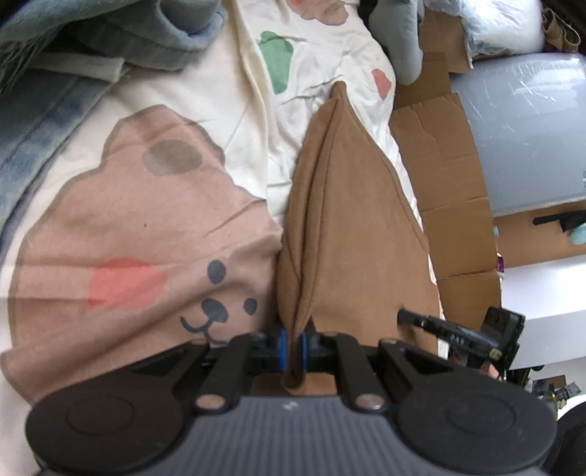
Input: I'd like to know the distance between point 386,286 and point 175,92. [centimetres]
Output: 27.4
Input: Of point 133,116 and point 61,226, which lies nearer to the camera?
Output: point 61,226
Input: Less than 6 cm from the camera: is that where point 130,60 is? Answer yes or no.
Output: no
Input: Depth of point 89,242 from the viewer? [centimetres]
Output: 9.0
